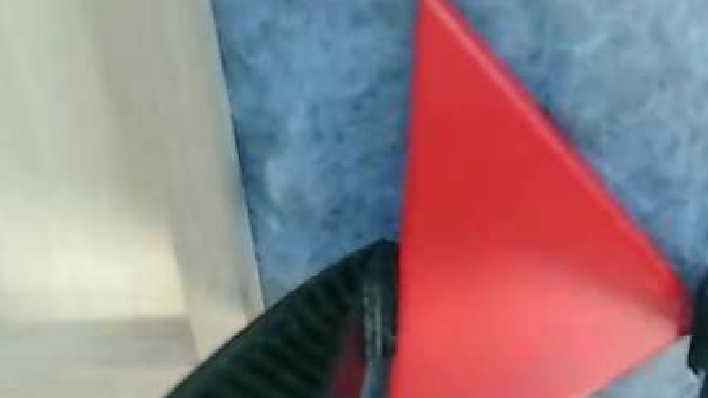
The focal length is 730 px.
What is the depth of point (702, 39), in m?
0.104
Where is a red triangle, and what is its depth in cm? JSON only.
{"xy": [536, 298], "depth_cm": 11.1}
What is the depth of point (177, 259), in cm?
11.7
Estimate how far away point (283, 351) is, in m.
0.094
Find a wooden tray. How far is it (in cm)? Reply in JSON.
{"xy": [85, 254], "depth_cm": 11.9}
